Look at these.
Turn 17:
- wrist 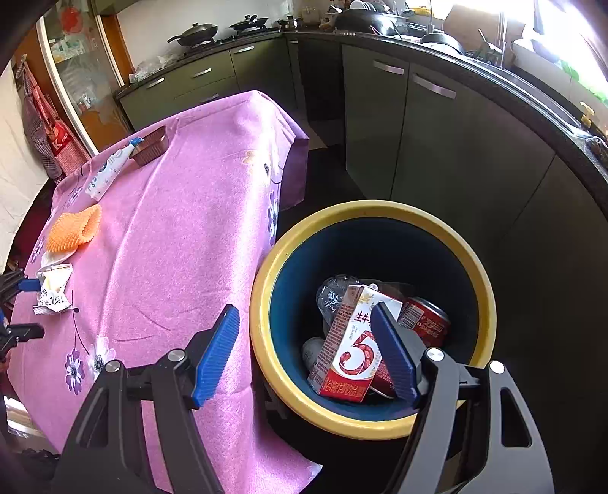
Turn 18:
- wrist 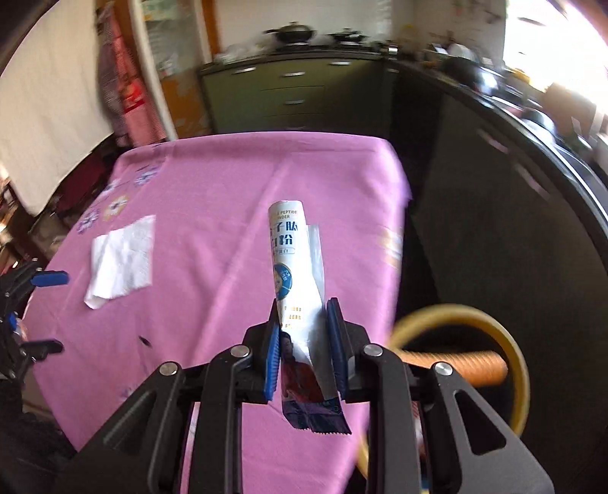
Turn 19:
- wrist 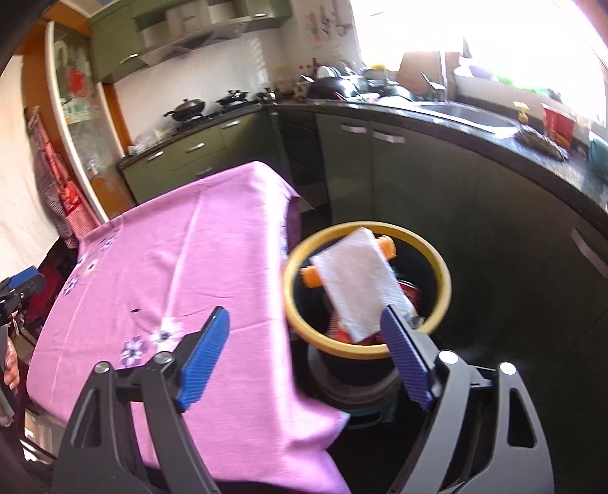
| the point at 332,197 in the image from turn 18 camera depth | 0.28 meters |
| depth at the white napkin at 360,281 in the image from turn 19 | 0.29 meters |
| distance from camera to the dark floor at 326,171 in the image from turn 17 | 1.20 meters |
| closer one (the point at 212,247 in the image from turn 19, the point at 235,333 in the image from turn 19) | The point at 235,333 in the image from turn 19 |
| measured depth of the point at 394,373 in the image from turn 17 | 0.08 meters |
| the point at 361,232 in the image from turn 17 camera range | 0.26 meters |
